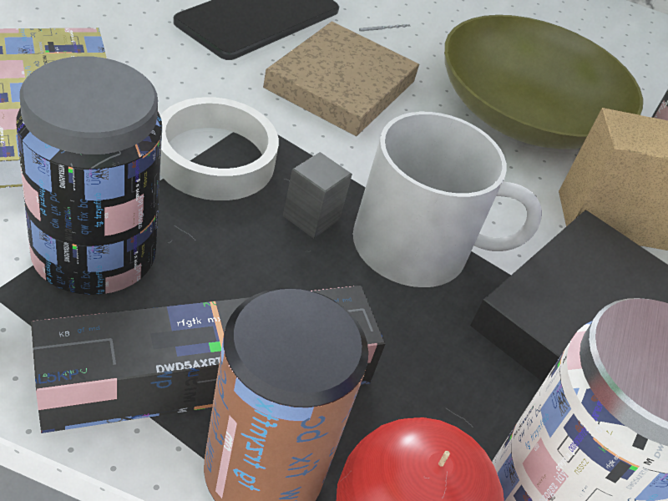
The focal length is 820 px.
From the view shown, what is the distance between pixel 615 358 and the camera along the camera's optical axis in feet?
1.20

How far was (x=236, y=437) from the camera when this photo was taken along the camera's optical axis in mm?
377

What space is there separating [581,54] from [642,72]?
105 mm

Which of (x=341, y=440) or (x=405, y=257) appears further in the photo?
(x=405, y=257)

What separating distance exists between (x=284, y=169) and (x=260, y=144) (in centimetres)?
2.9

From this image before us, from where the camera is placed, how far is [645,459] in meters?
0.36

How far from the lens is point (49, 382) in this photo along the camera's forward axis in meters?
0.42

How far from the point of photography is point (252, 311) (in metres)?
0.37

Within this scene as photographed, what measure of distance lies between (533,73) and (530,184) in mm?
161

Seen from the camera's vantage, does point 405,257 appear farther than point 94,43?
No

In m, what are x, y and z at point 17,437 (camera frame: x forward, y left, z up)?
(0.438, 0.169, -0.101)

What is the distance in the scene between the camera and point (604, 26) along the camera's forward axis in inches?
35.39

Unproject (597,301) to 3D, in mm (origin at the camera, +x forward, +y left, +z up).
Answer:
(554, -178, -34)

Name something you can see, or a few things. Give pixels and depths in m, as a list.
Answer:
- phone (249, 22): 0.750 m
- box (341, 77): 0.696 m
- jar (90, 172): 0.434 m

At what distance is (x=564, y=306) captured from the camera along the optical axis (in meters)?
0.54

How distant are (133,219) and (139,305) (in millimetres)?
66

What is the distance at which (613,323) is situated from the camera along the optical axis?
38.0 cm

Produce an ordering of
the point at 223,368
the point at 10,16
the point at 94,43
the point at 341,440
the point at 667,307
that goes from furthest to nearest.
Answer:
1. the point at 10,16
2. the point at 94,43
3. the point at 341,440
4. the point at 667,307
5. the point at 223,368
